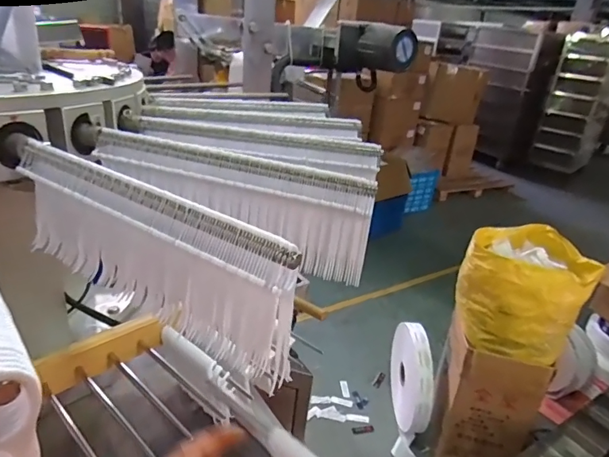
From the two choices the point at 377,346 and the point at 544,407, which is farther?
the point at 377,346

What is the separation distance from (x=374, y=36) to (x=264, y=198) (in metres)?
0.50

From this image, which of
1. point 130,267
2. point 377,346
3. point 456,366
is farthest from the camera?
point 377,346

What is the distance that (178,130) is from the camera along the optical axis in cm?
38.0

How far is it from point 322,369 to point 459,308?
742mm

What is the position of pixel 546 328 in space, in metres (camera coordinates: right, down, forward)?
(0.695, 0.287, 1.241)

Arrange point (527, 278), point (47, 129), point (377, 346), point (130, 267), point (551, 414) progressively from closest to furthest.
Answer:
point (130, 267) → point (47, 129) → point (527, 278) → point (551, 414) → point (377, 346)

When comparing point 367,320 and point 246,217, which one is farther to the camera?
point 367,320

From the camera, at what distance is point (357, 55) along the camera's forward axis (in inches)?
28.49

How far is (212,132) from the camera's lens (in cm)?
37.9

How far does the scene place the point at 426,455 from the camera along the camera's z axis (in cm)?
165.4

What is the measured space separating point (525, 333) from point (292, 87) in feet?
3.12

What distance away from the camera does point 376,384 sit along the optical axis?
6.226ft

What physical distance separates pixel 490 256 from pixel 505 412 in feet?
1.69

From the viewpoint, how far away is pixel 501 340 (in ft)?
4.27

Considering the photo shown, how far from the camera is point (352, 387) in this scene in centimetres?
187.5

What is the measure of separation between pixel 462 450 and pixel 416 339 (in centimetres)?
39.7

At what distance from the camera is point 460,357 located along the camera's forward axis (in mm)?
1405

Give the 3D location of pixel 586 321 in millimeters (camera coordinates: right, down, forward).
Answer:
(1300, 427, 1987)

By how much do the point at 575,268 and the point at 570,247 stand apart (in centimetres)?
6.8

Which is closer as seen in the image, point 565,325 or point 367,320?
point 565,325

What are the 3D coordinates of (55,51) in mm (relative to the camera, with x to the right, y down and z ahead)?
(-285, -203, 494)

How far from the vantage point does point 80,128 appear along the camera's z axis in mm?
325
